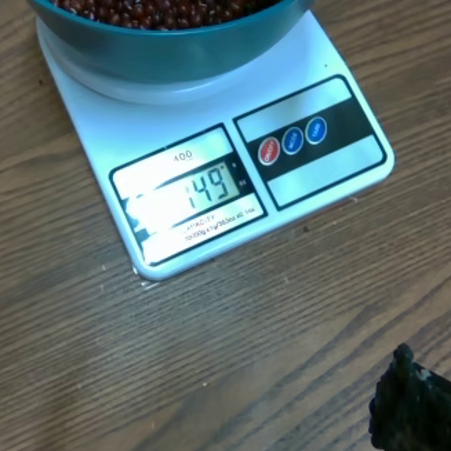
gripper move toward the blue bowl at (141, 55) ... 12 millimeters to the left, 53 millimeters up, 122 millimeters forward
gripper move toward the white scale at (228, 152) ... 30 millimeters to the right, 0 millimeters up, 160 millimeters forward
